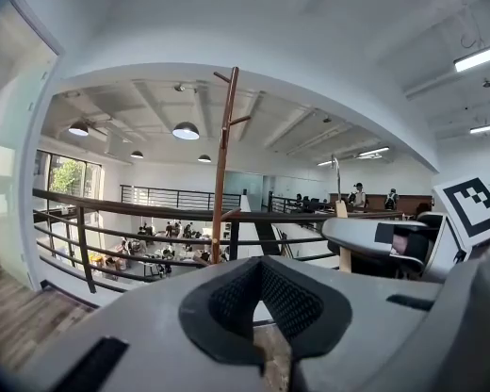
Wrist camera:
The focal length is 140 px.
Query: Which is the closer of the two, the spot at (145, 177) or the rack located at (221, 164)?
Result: rack located at (221, 164)
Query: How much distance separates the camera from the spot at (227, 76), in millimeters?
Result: 1073
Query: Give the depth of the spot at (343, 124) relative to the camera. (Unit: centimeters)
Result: 361.6
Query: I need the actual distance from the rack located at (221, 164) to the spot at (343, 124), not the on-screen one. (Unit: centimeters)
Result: 492.0
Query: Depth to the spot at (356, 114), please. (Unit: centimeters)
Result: 126.7
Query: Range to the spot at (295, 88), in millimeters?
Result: 1121
